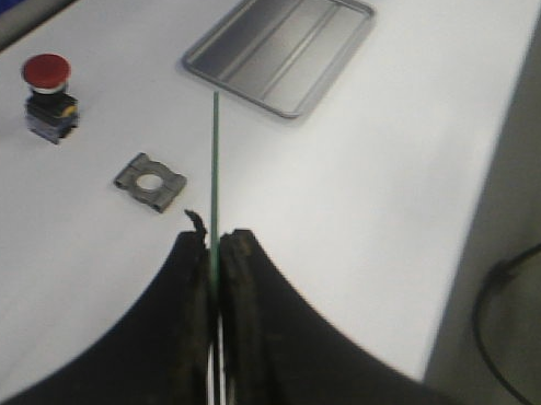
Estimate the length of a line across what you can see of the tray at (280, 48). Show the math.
Real size ~ 14.7 cm
Opposite edges: (228, 14), (341, 68)
Size in the image = sqrt((341 - 228)**2 + (68 - 14)**2) = 125 px
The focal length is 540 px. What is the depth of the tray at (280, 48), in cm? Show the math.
Distance from the camera = focal length * real size / size in the image = 540 * 14.7 / 125 = 63.5 cm
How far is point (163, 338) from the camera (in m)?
0.076
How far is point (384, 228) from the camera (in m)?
0.471
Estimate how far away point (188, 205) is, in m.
0.465
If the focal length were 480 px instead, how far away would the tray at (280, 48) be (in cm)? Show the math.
Distance from the camera = focal length * real size / size in the image = 480 * 14.7 / 125 = 56.4 cm
